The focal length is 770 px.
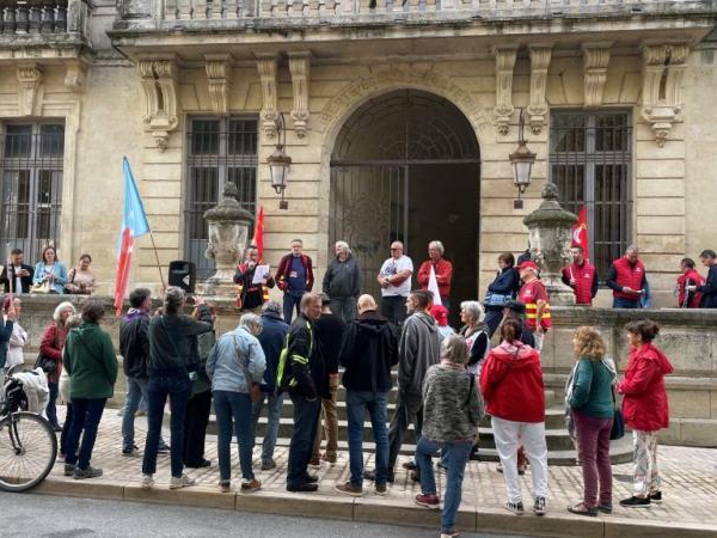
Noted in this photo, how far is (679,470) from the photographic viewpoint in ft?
29.2

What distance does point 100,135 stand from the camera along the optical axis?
15098mm

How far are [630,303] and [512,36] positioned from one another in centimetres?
488

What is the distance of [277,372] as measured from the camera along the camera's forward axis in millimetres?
7611

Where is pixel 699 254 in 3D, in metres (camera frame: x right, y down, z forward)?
(5.89, -0.26, 13.50)

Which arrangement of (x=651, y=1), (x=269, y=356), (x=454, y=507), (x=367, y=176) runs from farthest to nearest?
(x=367, y=176), (x=651, y=1), (x=269, y=356), (x=454, y=507)

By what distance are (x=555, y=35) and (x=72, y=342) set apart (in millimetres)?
9494

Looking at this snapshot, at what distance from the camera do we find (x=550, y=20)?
12.9 metres

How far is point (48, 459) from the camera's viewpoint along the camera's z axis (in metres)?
7.33

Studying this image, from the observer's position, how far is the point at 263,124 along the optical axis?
14.6m

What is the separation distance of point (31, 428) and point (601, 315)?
7312 millimetres

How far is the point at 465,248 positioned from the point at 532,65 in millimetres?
7096

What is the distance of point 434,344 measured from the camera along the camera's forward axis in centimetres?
758

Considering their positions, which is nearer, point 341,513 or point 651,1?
point 341,513

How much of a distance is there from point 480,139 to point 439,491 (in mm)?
8219

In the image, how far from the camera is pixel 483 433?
9128mm

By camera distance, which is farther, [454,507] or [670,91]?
[670,91]

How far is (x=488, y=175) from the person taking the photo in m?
14.1

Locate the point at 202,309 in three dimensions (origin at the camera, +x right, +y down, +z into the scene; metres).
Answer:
(-1.67, 0.43, 8.22)

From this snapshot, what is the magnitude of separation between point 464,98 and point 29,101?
28.1 feet

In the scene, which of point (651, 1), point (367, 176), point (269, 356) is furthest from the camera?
point (367, 176)

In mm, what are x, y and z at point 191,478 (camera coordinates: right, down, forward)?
(-1628, 2048, 7507)

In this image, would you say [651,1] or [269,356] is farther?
[651,1]
